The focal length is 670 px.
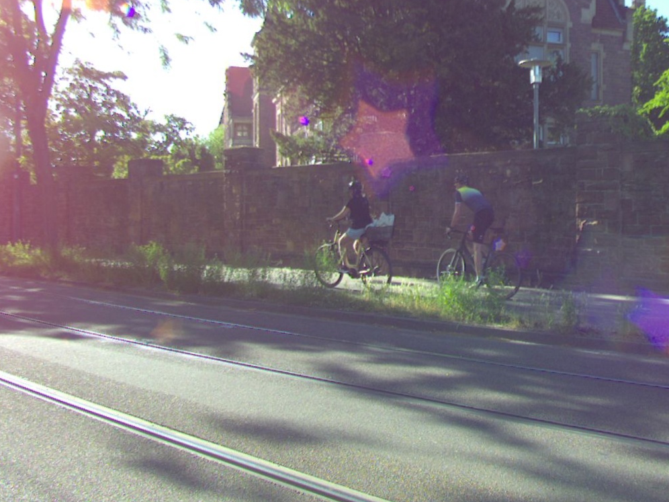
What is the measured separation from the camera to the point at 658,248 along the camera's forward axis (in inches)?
367

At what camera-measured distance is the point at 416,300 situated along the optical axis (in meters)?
8.99

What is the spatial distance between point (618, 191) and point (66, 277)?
11685 mm

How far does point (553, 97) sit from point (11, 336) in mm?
14449

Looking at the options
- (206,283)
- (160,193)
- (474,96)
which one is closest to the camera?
(206,283)

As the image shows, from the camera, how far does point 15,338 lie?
900cm

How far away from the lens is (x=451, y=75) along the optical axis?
16662mm

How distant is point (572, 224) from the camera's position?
10.3 m

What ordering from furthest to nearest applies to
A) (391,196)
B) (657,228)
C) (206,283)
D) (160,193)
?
(160,193) > (391,196) > (206,283) > (657,228)

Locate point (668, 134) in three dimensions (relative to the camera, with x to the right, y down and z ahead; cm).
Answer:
(507, -170, 949)

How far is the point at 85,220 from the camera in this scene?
22.8 m

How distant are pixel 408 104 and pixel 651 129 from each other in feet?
38.3

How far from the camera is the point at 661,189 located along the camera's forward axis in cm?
927

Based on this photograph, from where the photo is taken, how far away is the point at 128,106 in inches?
1852

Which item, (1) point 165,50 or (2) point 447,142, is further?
(1) point 165,50

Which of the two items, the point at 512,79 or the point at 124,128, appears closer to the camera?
the point at 512,79

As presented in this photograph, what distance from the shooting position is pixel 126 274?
47.2 feet

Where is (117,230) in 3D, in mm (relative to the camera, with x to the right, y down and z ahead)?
(-6375, -661, 21286)

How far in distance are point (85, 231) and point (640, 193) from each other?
18.2 meters

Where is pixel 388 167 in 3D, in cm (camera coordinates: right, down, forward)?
(109, -159, 1311)

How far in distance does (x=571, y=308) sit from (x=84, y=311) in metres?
7.49

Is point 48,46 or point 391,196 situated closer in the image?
point 391,196

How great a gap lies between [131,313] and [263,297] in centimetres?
198
